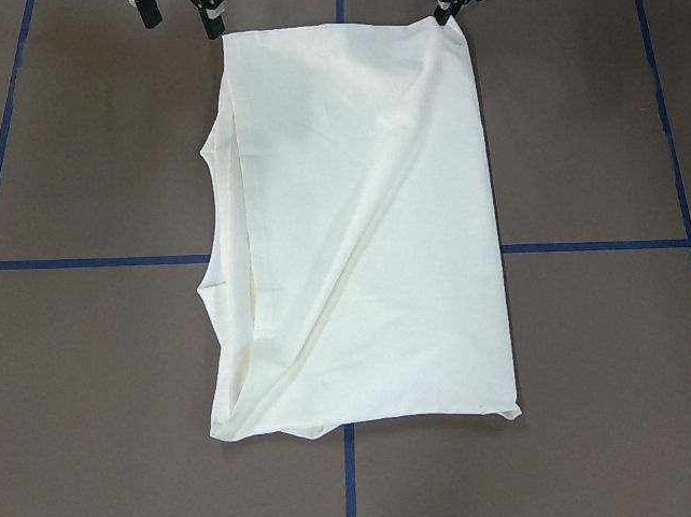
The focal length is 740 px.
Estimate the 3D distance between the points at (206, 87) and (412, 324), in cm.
38.9
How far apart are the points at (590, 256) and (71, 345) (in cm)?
57.3
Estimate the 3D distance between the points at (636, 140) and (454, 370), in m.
0.370
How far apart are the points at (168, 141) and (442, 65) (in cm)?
34.2
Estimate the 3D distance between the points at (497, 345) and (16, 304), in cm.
51.4
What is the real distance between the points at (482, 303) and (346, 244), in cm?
16.1
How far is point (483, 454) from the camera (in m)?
0.753
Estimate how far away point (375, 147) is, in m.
0.876
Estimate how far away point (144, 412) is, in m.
0.755
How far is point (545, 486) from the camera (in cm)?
74.7
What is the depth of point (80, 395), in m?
0.761
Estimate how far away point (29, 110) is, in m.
0.890
